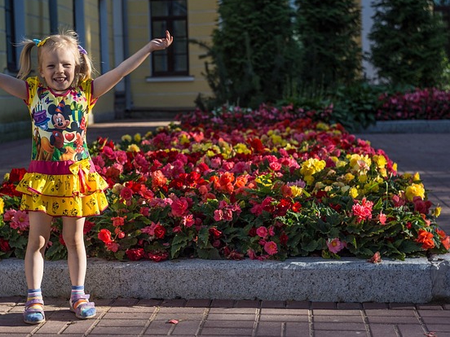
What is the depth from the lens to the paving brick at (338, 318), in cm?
416.4
